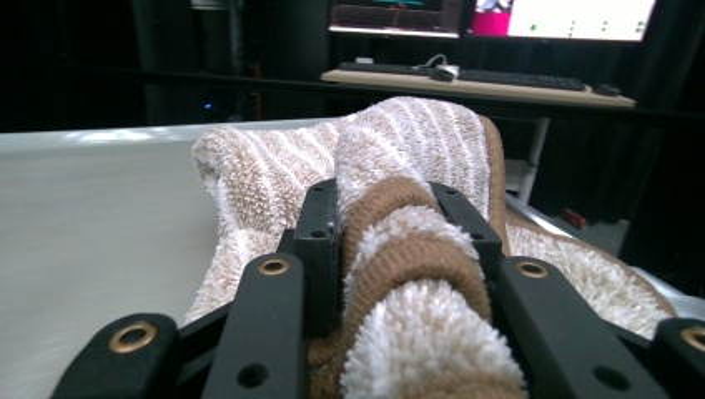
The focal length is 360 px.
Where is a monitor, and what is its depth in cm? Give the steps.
Location: (419, 19)
Opposite edges: (330, 19), (459, 19)
Span in the image = 459 - 330 = 129 px
Actual span ≈ 52.8 cm
Depth = focal length · actual span / span in the image = 360 · 52.8 / 129 = 147.3 cm
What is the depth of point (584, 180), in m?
1.842
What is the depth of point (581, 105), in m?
0.929
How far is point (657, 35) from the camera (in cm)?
154.4
